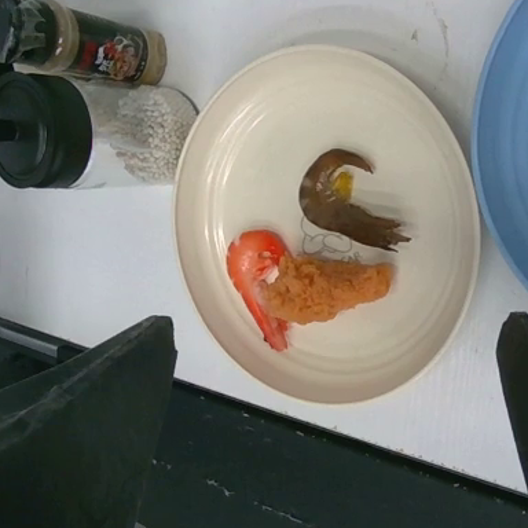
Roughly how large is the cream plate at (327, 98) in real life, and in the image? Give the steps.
Actual span ≈ 19.7 cm
Edge pixels: (282, 48), (370, 399)
Span in pixels = √((370 − 282)² + (399 − 48)²) = 362 px
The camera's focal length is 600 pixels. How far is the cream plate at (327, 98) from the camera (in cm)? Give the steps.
Distance = focal length × actual span ÷ span in pixels = 600 × 19.7 ÷ 362 = 32.7 cm
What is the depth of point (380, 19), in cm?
31.8
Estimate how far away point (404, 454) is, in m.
0.35
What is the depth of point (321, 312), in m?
0.32
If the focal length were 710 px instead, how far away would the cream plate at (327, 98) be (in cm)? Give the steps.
Distance = focal length × actual span ÷ span in pixels = 710 × 19.7 ÷ 362 = 38.6 cm
